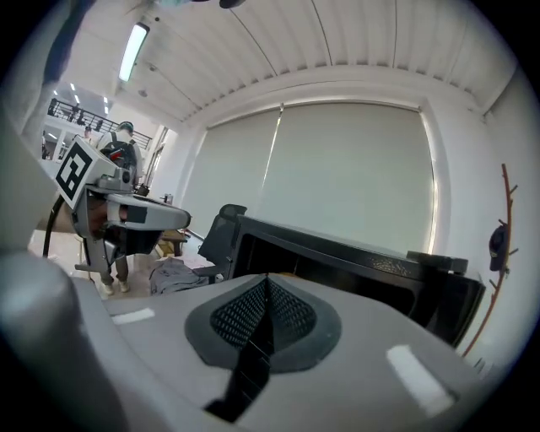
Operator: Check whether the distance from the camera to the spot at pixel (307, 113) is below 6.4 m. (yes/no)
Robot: yes
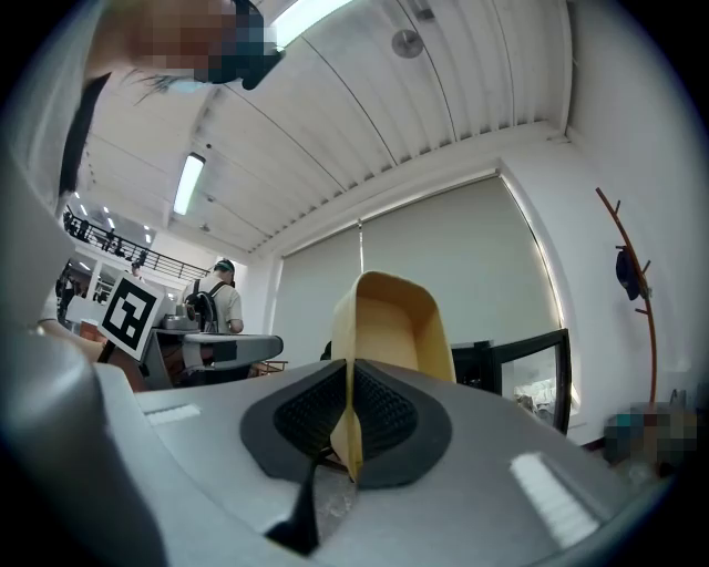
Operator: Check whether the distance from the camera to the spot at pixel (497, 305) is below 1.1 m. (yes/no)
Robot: no
